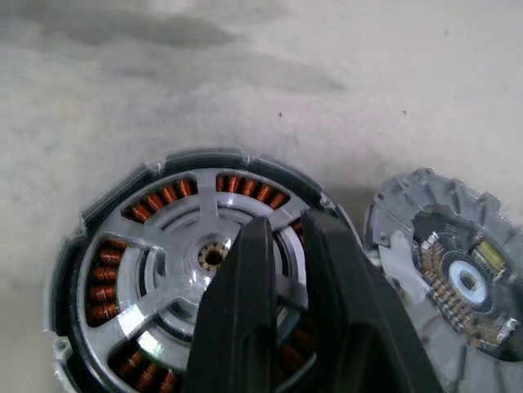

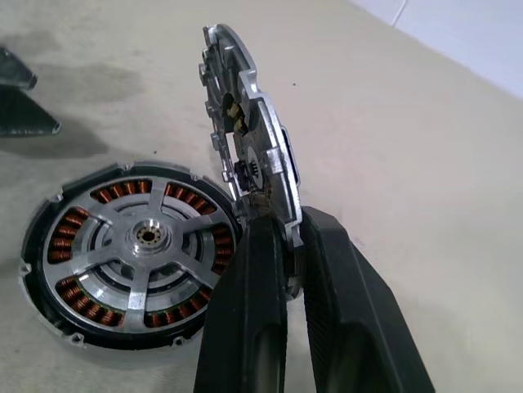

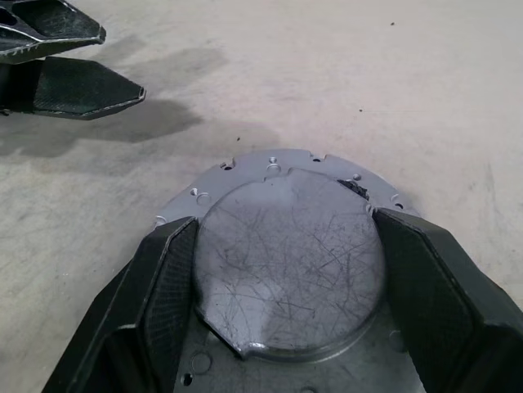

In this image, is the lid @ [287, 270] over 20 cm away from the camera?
Nope
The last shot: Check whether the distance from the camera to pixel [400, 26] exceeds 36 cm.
Nope
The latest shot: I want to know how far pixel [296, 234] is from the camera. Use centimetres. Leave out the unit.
9.8
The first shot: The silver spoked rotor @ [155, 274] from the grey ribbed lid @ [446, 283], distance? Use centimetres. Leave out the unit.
9.4
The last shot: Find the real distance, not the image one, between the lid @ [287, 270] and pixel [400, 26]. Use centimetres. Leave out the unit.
22.4
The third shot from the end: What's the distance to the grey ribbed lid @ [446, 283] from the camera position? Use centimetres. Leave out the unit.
10.6
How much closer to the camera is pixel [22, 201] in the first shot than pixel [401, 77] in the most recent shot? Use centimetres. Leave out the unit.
6.5
